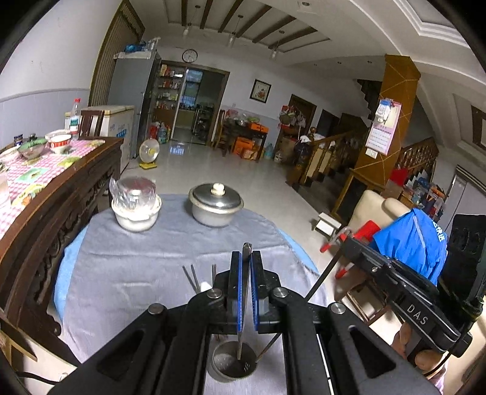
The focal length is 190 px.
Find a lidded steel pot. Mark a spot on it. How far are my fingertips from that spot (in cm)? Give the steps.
Where the fingertips would meet: pixel (241, 257), depth ≈ 13.1 cm
Lidded steel pot: pixel (215, 203), depth ≈ 66.7 cm
Forward = object depth − fingertip depth = 66.7 − 13.1 = 53.6 cm
Right of the fingertips ≈ -9.6 cm
Down from the fingertips ≈ -5.3 cm
Distance = √(forward² + right² + down²) = √(53.6² + (-9.6)² + (-5.3)²) = 54.7 cm
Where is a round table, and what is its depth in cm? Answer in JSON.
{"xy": [121, 258], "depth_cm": 44.4}
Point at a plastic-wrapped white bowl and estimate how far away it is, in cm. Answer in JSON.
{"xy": [136, 203], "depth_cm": 51.3}
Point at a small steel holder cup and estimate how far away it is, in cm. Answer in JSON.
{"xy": [233, 364], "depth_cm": 25.6}
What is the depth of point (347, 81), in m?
3.516
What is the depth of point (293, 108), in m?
4.528
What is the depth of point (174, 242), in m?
0.580
